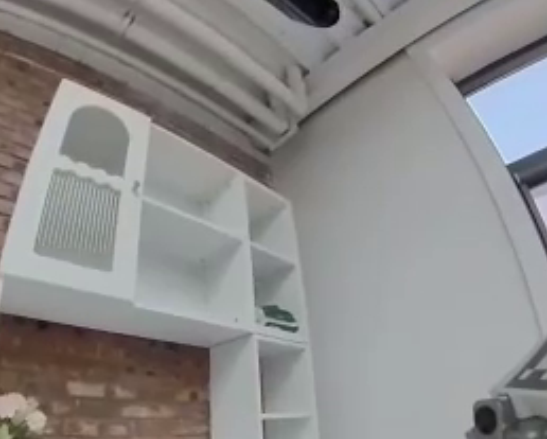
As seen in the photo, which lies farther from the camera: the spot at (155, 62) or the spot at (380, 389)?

The spot at (155, 62), I'd say.

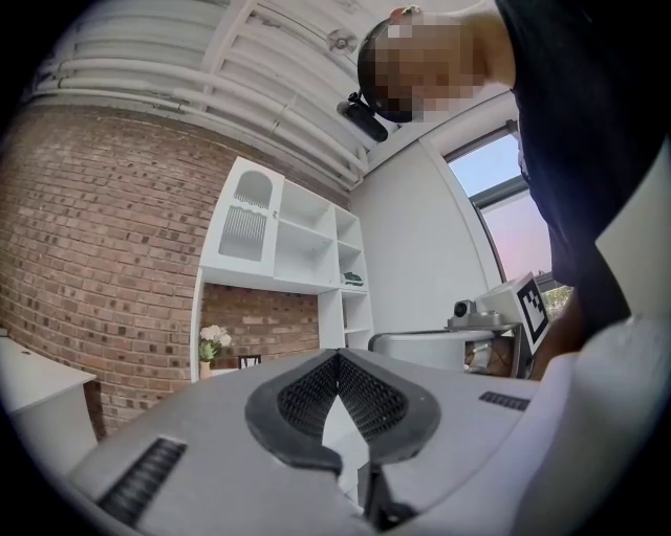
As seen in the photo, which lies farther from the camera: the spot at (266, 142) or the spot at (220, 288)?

The spot at (266, 142), I'd say.

